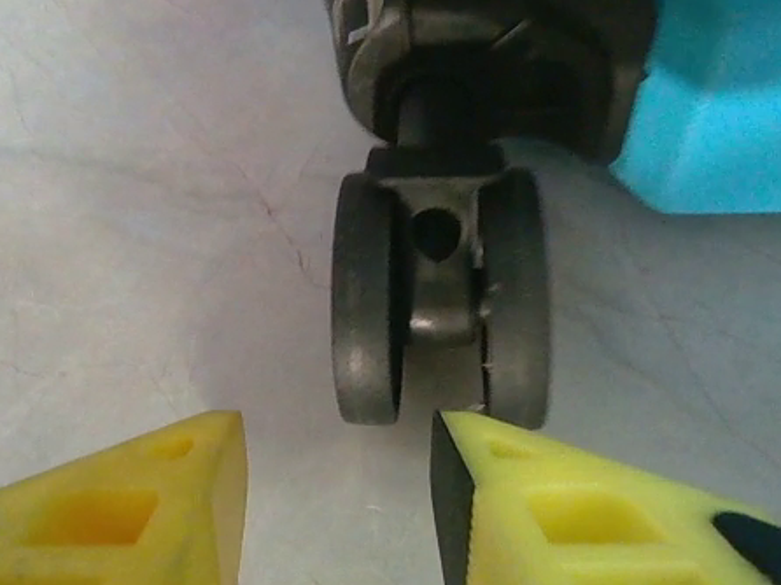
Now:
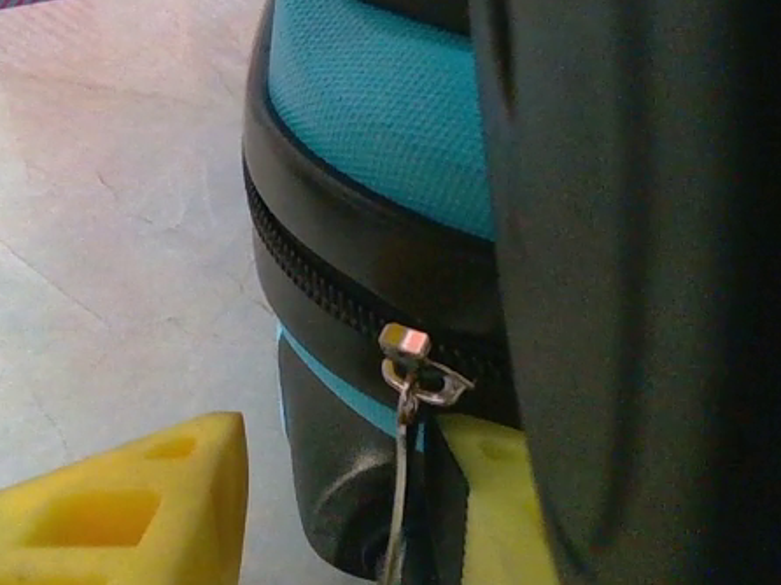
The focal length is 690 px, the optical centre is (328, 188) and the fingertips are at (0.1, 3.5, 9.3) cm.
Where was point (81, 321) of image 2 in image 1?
[189, 31]
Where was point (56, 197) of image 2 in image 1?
out of view
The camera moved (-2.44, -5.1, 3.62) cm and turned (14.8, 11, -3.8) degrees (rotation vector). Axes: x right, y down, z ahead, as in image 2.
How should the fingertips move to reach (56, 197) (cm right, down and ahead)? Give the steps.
Match in image 1: out of view, so can't triangulate
Depth ≈ 30.8 cm
Right of the camera = (x - centre x) · depth / focal length = (56 - 328) · 30.8 / 690 = -12.1 cm
Down from the camera = (y - centre y) · depth / focal length = (197 - 188) · 30.8 / 690 = 0.4 cm
Offset = (right, down, depth) - fingertips = (-12.1, 0.4, 30.8) - (0.1, 3.5, 9.3) = (-12.2, -3.1, 21.5) cm
Between the fingers? no
